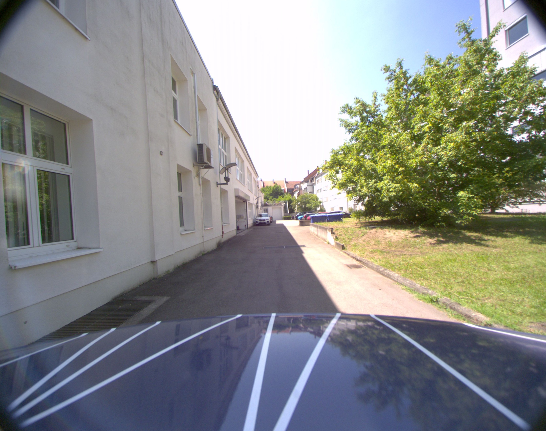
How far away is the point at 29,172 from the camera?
9.19 ft

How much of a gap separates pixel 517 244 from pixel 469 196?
196 cm

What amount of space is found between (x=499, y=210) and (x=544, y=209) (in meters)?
3.58

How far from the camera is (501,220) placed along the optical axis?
33.3 feet

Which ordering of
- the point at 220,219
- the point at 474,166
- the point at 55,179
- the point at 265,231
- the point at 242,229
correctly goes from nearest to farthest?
the point at 55,179, the point at 474,166, the point at 220,219, the point at 265,231, the point at 242,229

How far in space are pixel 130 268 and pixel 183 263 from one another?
7.56ft

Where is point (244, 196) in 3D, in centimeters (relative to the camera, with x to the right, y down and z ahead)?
(-272, -197, 1766)

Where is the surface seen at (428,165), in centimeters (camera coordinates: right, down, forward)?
(596, -202, 738)

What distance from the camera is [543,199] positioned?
11.7m

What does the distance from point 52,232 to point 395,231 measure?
10398 millimetres

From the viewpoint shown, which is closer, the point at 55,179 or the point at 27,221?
the point at 27,221

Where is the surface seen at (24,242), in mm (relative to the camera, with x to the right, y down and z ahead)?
(-3529, 349, 2707)

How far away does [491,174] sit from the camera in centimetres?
680

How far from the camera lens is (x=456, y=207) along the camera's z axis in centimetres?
712

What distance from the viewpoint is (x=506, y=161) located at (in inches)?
275

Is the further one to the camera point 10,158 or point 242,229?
point 242,229

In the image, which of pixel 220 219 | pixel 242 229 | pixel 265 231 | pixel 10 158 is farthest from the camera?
pixel 242 229

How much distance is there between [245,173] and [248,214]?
468cm

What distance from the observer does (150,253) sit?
4.64m

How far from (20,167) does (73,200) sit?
74cm

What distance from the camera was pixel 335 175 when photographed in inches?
425

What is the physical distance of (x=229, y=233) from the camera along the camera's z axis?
13383 millimetres

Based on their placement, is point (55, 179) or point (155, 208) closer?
point (55, 179)
